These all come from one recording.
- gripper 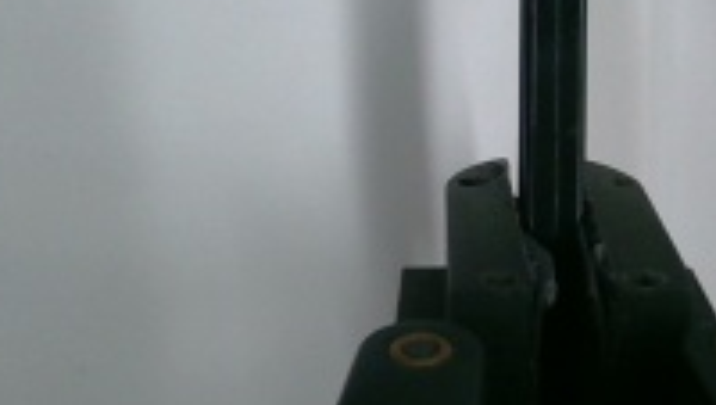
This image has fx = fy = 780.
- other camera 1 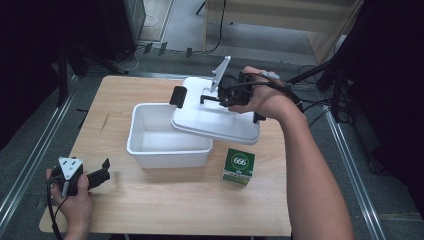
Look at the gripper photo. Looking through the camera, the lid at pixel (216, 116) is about 12.5 centimeters away.
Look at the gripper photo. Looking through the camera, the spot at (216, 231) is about 12.7 centimeters away.
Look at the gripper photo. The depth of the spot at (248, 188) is 12.8 centimeters.
